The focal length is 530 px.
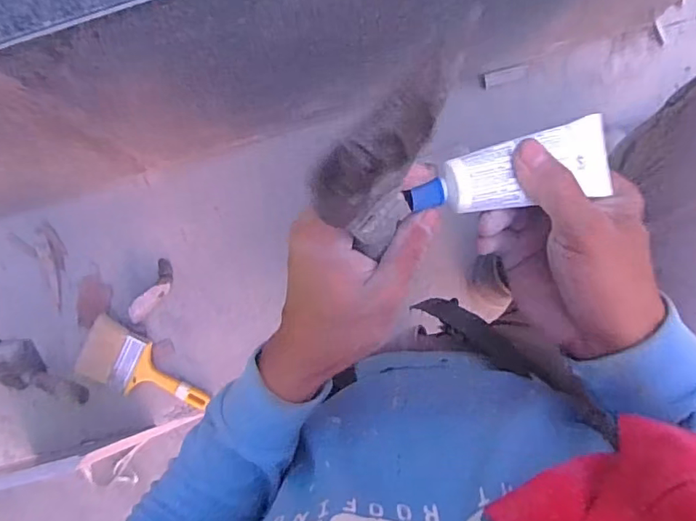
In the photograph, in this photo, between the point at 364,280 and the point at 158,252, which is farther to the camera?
the point at 158,252

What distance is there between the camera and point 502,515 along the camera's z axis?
0.795ft

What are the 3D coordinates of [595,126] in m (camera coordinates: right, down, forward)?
(0.135, -0.074, 0.310)

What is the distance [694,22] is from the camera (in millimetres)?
858

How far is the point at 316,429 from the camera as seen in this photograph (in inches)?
14.38

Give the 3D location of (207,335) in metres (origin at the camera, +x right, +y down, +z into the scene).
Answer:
(-0.241, 0.128, 0.876)

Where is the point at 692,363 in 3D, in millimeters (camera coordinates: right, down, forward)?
(188, 58, 308)

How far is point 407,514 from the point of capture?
0.270 meters

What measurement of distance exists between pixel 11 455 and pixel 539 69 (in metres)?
1.072

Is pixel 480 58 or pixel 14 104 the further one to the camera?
pixel 480 58

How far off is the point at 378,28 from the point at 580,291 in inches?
15.50

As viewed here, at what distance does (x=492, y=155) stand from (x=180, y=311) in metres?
0.680

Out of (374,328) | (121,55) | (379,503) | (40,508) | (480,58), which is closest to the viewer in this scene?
(379,503)

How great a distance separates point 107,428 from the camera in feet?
2.830

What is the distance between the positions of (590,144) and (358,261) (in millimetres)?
144

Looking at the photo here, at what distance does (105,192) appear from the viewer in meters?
0.844

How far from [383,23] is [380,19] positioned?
12 mm

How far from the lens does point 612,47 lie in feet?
2.787

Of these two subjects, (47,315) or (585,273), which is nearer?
(585,273)

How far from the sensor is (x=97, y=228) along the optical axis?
862 millimetres

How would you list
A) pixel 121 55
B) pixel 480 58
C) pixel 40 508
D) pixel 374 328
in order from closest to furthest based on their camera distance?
1. pixel 374 328
2. pixel 121 55
3. pixel 480 58
4. pixel 40 508

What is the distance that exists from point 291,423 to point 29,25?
376 mm

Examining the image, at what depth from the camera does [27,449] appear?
861 millimetres
